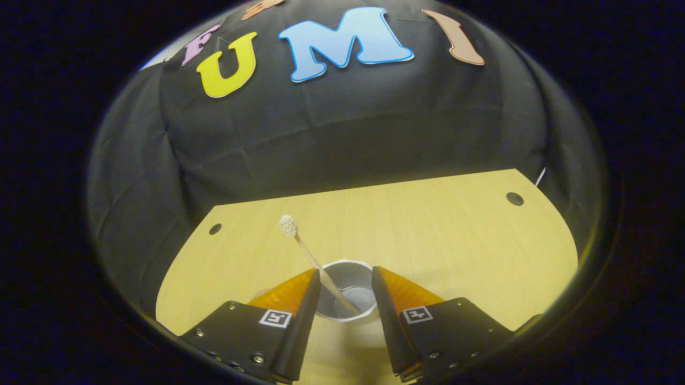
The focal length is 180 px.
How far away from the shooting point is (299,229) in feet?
1.307

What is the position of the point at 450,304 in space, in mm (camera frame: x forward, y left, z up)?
(70, -64, -61)

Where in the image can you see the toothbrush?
(288, 226)

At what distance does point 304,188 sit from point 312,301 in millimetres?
569

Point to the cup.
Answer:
(348, 291)

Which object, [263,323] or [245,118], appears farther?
[245,118]

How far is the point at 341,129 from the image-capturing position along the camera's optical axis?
0.477m

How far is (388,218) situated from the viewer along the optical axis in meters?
0.357

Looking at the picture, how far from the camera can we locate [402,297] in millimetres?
95

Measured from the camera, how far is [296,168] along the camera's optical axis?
0.595 metres

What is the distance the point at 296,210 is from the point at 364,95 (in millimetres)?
413

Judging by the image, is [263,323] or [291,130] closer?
[263,323]

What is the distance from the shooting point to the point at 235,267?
33.0cm

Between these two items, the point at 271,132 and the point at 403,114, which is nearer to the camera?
the point at 403,114

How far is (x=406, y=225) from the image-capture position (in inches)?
12.90

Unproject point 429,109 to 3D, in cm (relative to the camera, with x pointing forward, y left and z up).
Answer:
(37.6, -26.3, 32.1)

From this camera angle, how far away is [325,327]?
0.198 m

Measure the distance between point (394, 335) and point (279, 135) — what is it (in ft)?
2.046

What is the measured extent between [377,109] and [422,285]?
488 millimetres
